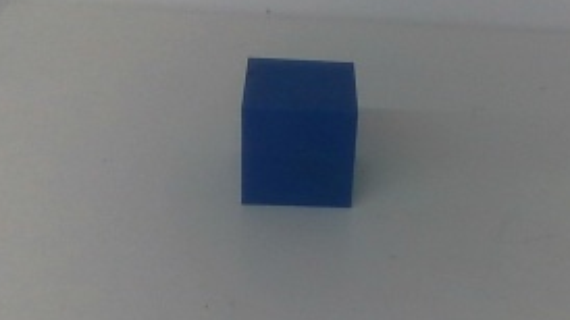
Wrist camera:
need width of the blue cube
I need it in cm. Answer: 5.0
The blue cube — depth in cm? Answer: 41.3
